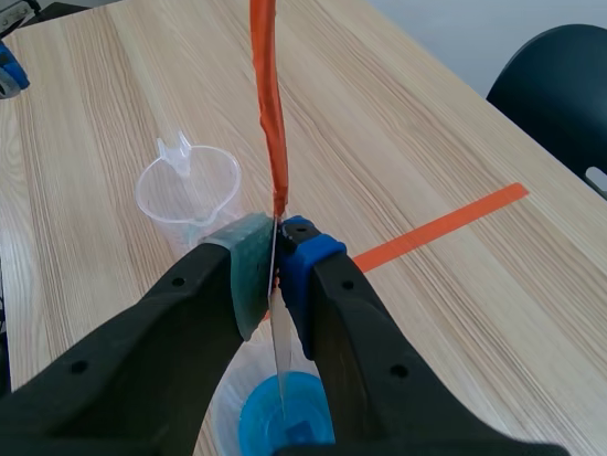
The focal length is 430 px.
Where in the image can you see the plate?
(281, 359)

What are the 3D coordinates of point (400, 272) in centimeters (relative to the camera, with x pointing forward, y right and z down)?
(41.6, 9.4, 4.3)

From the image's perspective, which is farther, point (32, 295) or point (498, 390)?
point (32, 295)

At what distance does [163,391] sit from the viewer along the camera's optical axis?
76 mm

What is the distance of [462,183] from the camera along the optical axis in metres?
0.47

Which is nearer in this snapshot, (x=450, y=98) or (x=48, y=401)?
(x=48, y=401)

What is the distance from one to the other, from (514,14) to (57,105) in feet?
2.47

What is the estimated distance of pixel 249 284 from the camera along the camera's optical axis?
111 millimetres

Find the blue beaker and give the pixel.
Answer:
(277, 431)

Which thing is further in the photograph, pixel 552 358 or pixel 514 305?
pixel 514 305

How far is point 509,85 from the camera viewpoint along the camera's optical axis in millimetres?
575

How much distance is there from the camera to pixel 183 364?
0.08 m

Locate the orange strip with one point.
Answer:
(268,71)

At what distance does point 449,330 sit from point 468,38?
0.66 meters

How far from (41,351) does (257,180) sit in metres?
0.27

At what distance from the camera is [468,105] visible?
0.54m

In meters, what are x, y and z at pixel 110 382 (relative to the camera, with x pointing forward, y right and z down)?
(0.062, -0.027, 0.022)

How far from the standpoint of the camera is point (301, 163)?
0.51 metres

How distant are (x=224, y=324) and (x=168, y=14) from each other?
76.1cm

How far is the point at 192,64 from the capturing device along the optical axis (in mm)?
636
